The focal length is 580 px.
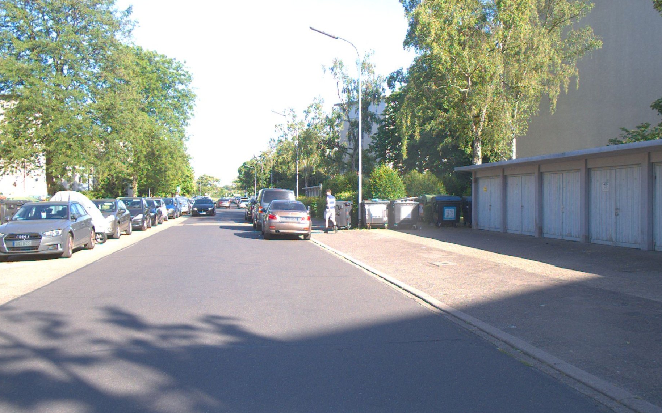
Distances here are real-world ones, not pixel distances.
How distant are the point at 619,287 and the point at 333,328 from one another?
555cm

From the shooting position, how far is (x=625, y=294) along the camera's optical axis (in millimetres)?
9019

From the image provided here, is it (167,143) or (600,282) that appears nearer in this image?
(600,282)

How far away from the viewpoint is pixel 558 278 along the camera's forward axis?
1094cm

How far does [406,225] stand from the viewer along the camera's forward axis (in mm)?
26890

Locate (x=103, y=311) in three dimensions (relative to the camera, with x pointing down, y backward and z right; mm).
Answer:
(1367, -7987, -3103)

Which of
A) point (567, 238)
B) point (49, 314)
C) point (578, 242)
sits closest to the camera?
point (49, 314)

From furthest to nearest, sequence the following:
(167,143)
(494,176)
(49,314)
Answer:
1. (167,143)
2. (494,176)
3. (49,314)

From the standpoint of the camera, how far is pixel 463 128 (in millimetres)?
33838

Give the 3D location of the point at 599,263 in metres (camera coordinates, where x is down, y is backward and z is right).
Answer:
(1.28, -13.76, 6.35)

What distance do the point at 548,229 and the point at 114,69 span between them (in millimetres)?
33313

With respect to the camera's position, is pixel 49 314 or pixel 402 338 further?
pixel 49 314

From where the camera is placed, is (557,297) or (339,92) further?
(339,92)

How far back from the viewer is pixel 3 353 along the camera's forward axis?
19.3 ft

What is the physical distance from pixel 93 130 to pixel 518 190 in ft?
97.5

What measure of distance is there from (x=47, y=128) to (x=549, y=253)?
3360 centimetres

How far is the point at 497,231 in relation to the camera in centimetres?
2445

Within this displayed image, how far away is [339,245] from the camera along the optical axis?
64.3 feet

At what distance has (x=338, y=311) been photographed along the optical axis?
325 inches

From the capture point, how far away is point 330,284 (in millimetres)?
10814

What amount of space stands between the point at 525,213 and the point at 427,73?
1078 cm

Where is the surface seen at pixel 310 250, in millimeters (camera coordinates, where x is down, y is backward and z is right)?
(1300, -18200, -628)

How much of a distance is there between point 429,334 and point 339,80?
46562mm
